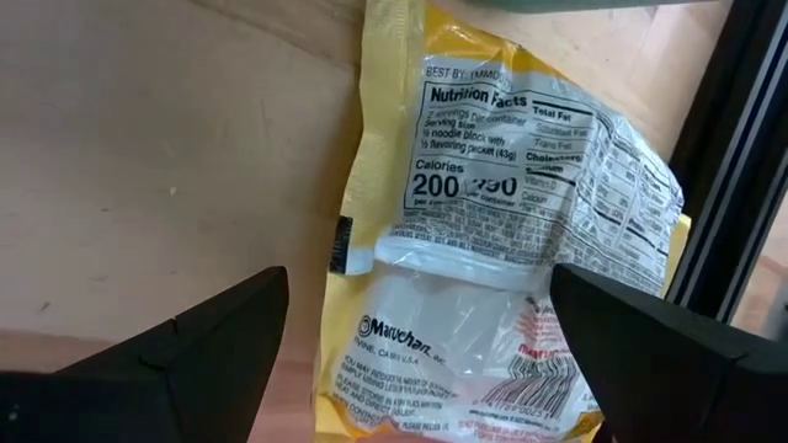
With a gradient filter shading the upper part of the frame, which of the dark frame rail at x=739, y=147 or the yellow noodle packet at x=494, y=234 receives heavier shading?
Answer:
The dark frame rail.
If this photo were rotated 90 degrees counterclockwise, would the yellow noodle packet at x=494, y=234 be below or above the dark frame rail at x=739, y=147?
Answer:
Below.
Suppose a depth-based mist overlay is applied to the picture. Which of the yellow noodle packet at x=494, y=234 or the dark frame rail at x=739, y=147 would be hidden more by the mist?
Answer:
The dark frame rail.
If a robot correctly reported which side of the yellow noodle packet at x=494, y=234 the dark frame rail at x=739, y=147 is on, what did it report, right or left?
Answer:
Right.
